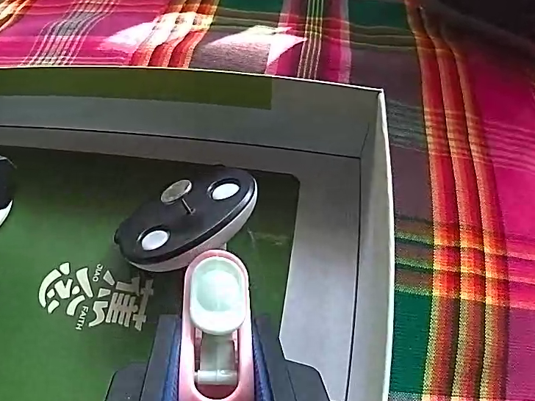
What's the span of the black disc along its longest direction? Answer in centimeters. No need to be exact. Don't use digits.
five centimetres
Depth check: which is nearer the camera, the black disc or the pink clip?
the pink clip
